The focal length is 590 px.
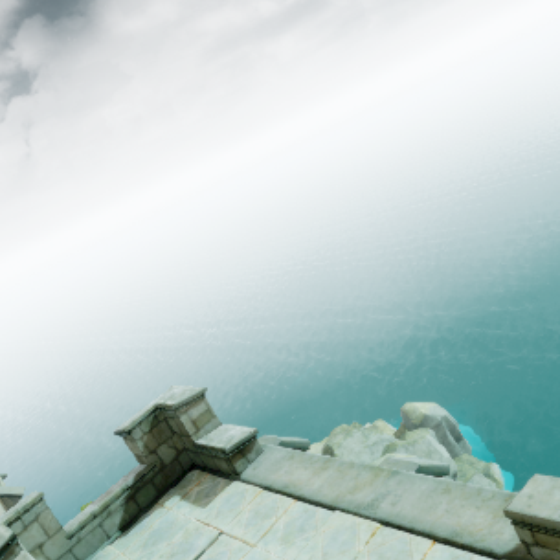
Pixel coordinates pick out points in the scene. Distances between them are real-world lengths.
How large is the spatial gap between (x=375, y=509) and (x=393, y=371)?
6615 centimetres

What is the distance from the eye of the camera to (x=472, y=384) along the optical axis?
189ft

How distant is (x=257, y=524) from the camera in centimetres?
862

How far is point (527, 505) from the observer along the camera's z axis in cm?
542

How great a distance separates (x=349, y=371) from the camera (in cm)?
7865

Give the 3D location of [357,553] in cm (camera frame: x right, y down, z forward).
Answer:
(96, 317, 698)

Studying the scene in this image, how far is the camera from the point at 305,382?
78516 mm

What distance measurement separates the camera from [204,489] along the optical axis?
34.1 ft

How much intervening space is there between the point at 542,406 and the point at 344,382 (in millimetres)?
30582

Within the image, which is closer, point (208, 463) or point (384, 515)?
point (384, 515)

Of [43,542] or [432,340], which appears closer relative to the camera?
[43,542]

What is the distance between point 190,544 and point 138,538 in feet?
4.52

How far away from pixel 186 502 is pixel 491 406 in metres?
47.5

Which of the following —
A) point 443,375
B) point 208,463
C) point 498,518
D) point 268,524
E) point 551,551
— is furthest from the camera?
point 443,375

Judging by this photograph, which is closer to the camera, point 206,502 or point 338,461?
point 338,461

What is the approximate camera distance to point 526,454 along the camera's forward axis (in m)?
46.0

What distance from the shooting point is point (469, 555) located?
6092 mm

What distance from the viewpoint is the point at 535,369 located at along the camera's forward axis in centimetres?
5412

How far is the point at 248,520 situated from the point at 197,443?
85.9 inches

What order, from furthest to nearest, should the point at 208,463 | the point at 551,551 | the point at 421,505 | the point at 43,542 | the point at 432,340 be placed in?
the point at 432,340 → the point at 208,463 → the point at 43,542 → the point at 421,505 → the point at 551,551

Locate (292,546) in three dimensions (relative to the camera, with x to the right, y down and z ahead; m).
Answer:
(0.24, 3.39, 7.80)

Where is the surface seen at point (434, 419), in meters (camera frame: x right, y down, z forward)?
(10.69, 9.45, 39.37)

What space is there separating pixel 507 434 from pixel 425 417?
44.7 ft
